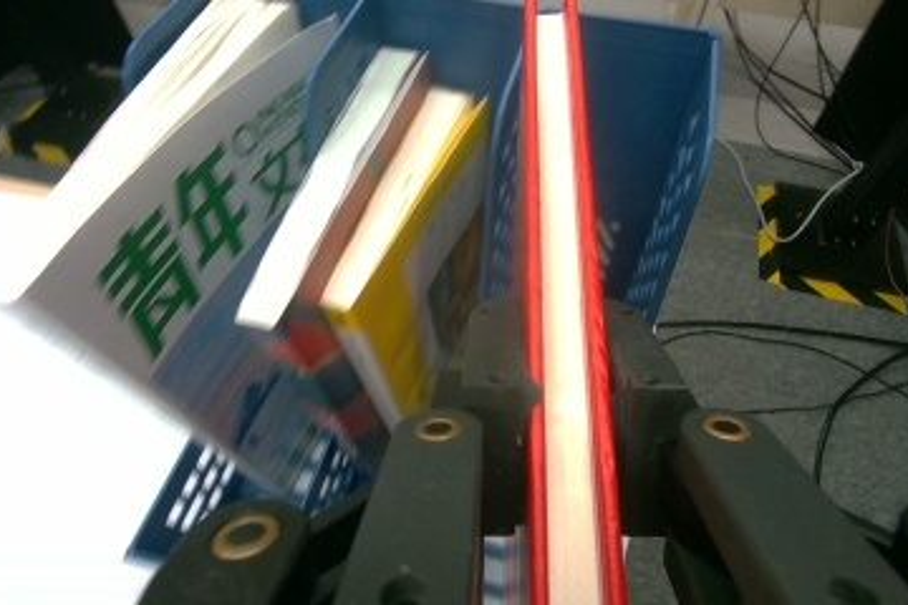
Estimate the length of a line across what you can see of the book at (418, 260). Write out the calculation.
Real size ≈ 15.5 cm
Edge pixels: (361, 376), (488, 121)
Size in the image = √((488 − 361)² + (376 − 121)²) = 285 px
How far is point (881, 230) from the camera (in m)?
1.329
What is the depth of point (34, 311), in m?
0.185
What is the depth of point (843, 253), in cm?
130.2
